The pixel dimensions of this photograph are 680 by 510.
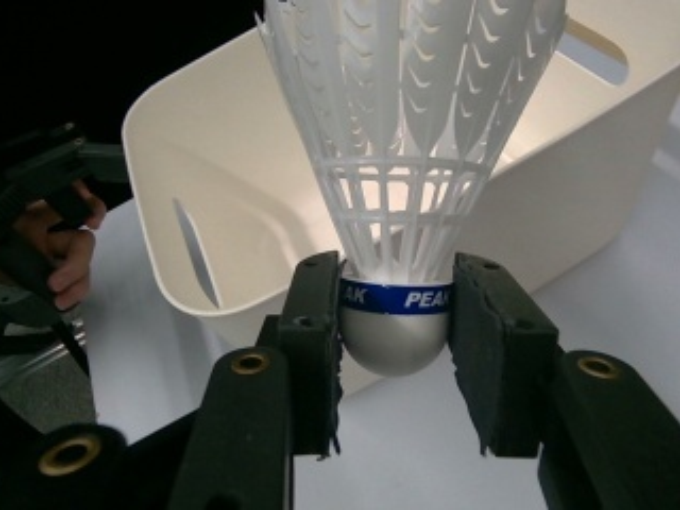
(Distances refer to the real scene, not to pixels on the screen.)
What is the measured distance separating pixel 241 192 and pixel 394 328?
0.929 ft

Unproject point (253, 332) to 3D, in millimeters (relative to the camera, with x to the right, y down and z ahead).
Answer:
(-34, 31, 184)

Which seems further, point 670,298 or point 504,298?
point 670,298

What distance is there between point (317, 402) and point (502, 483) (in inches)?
8.52

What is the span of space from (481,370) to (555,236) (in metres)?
0.183

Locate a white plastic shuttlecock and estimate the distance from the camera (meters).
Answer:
[411, 137], 0.070 meters

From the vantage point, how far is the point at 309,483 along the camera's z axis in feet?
0.892

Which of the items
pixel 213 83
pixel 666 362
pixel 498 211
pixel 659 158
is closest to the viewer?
pixel 498 211

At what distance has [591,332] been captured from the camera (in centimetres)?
27.0

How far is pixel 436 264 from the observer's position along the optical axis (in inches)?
3.20

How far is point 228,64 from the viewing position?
0.286 m

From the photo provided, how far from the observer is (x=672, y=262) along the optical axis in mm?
277

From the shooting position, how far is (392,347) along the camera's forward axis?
0.282 ft

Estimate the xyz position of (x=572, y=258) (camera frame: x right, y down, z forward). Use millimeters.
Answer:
(140, 2, 273)

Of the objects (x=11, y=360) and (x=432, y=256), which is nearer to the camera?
(x=432, y=256)

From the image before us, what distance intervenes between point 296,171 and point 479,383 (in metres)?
0.303

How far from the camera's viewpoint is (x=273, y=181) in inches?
14.17

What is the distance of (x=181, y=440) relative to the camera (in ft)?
0.212
